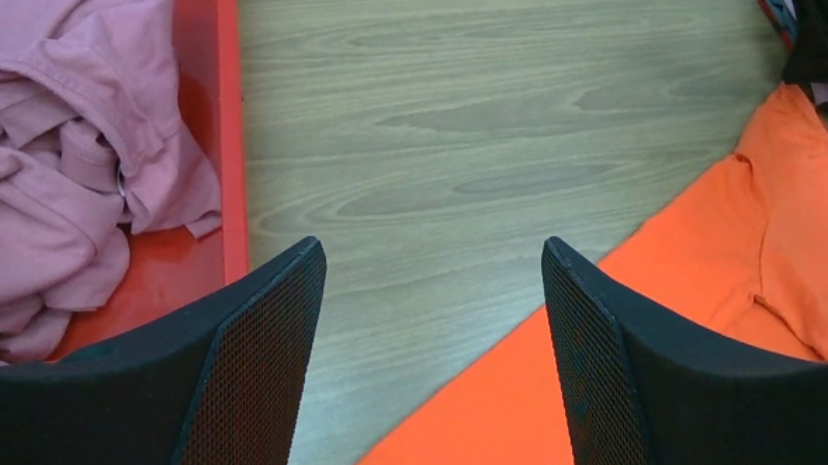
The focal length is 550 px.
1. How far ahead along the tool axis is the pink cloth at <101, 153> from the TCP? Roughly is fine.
0.14 m or so.
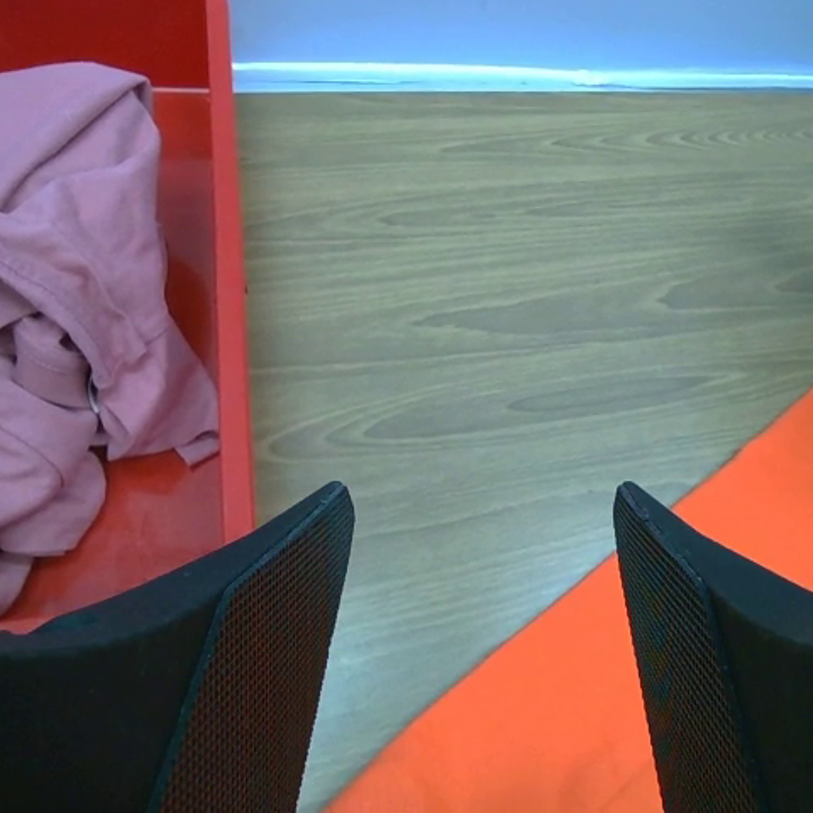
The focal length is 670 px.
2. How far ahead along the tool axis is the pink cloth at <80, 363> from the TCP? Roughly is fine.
0.14 m or so.
